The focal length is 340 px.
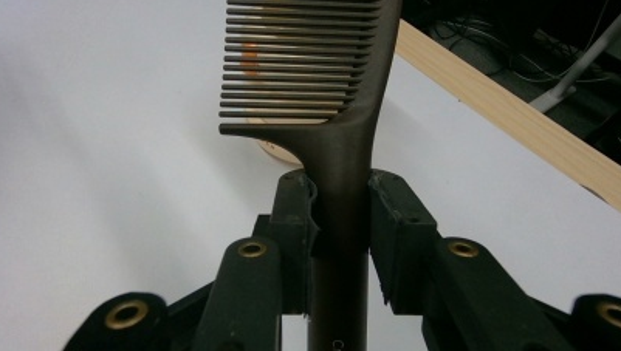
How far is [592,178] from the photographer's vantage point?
1.069ft

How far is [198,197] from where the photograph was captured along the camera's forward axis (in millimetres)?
245

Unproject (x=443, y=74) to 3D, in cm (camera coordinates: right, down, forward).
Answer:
(15.9, -12.0, 40.2)

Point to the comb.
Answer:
[335,109]

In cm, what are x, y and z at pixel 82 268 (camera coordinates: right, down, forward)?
(-14.0, 5.7, 20.6)

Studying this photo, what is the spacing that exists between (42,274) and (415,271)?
0.747ft

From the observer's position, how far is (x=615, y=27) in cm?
117.1

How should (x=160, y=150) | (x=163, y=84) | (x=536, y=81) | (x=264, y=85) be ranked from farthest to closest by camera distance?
(x=536, y=81)
(x=163, y=84)
(x=160, y=150)
(x=264, y=85)

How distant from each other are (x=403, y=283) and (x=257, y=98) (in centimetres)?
6.5

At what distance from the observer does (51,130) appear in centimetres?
26.6

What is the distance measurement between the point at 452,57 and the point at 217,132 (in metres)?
0.32

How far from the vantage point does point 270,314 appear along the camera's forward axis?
0.05 meters

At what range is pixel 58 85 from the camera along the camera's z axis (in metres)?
0.29

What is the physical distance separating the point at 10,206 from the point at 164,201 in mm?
99

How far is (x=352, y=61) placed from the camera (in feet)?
0.34

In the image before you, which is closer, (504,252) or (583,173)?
(504,252)

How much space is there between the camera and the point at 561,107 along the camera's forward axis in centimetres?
142.5
